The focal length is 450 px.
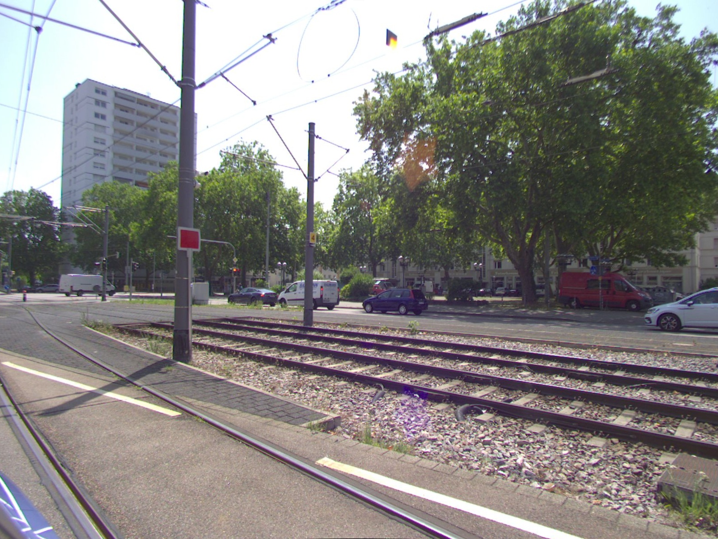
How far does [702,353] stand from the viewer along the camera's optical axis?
31.8 ft

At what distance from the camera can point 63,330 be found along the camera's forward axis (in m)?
13.0

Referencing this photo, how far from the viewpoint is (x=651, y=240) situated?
45.4 m

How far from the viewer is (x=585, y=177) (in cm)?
2566

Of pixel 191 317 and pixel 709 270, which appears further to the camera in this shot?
pixel 709 270

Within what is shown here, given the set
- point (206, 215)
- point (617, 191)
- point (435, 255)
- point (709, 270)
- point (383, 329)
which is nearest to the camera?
point (383, 329)

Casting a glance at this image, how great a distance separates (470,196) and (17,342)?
23765mm

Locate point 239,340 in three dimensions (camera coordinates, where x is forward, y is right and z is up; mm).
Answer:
(12255, -3271, -1871)

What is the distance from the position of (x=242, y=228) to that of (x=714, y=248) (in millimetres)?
75822

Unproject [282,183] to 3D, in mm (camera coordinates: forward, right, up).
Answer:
(73867, -12596, 13671)

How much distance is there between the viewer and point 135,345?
36.8ft

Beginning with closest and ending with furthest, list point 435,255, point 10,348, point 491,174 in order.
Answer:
point 10,348 → point 491,174 → point 435,255

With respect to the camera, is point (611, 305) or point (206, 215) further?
point (206, 215)

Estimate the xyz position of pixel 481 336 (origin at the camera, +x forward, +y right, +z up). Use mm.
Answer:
(13072, 3562, -1891)

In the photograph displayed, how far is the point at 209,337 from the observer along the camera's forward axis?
1283cm

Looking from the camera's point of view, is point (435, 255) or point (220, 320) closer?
point (220, 320)

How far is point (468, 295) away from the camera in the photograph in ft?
107

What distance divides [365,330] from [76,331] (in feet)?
28.6

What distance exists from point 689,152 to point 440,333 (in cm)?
2988

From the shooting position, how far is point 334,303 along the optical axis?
29613mm

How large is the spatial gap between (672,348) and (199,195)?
53539mm

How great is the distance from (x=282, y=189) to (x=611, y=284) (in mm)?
53240

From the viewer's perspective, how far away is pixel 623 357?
32.3 feet
